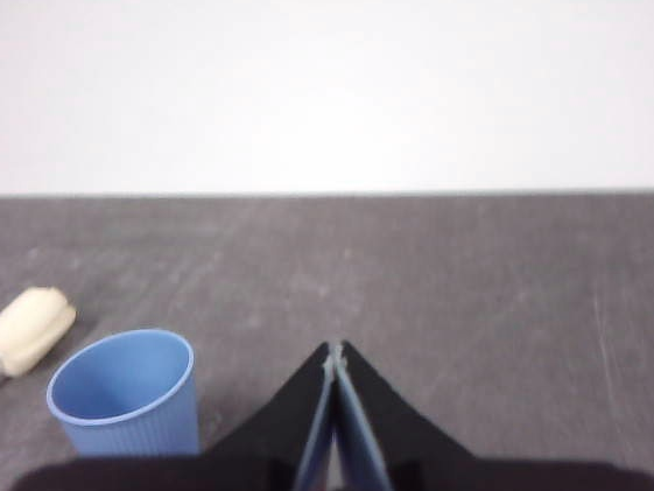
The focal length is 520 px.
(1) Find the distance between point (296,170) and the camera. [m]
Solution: About 0.811 m from the camera.
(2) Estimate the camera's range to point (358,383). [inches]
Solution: That's 3.8 in.
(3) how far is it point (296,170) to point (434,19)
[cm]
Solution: Straight line: 28.6 cm.
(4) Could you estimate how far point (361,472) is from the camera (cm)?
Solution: About 8.0 cm.
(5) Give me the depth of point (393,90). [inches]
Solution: 29.0 in from the camera.
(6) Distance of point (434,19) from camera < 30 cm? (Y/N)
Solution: N
